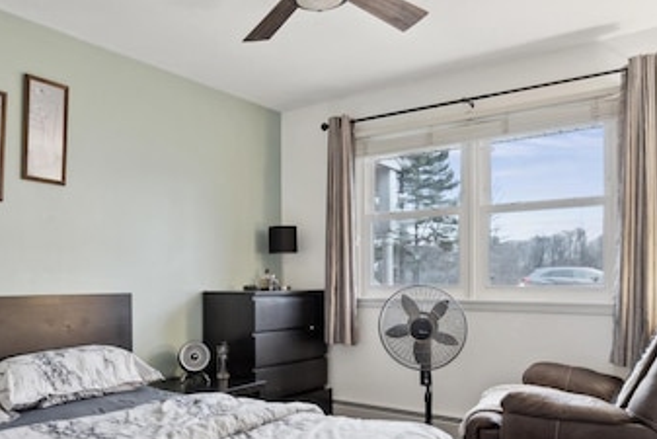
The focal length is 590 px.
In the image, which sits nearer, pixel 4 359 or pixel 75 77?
pixel 4 359

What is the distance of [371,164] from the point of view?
15.0 ft

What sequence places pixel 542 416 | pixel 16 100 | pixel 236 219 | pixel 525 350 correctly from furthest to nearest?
pixel 236 219, pixel 525 350, pixel 16 100, pixel 542 416

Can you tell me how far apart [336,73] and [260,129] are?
932 millimetres

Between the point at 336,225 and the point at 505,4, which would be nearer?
the point at 505,4

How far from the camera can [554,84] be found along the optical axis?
374 centimetres

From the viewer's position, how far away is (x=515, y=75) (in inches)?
154

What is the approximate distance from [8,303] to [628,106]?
346cm

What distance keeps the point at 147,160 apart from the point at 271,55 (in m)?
1.03

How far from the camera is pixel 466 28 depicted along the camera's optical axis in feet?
11.3

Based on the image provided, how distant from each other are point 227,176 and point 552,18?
233 cm

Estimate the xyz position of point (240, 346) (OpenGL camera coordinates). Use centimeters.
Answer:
(-59, -85, -384)

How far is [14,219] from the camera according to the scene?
9.98 ft

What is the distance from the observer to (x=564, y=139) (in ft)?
12.6

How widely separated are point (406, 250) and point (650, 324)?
66.2 inches

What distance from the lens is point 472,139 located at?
405 cm

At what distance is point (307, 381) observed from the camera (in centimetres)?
420

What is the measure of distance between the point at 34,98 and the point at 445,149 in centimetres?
262

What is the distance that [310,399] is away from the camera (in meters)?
4.18

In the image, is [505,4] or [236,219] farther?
[236,219]

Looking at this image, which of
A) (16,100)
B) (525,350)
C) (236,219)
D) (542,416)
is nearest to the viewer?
(542,416)

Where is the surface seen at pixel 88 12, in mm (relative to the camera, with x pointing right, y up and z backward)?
(-1262, 1065, -3157)

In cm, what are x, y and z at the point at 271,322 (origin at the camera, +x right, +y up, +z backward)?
(-39, -72, -397)
